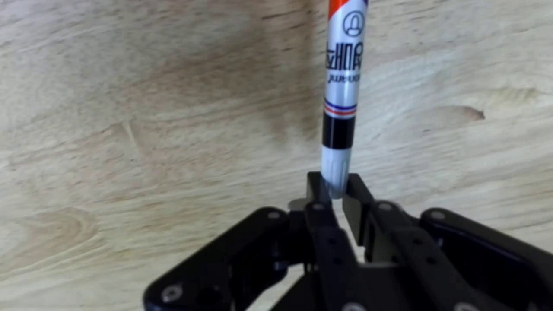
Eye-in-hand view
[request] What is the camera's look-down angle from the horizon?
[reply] 64°.
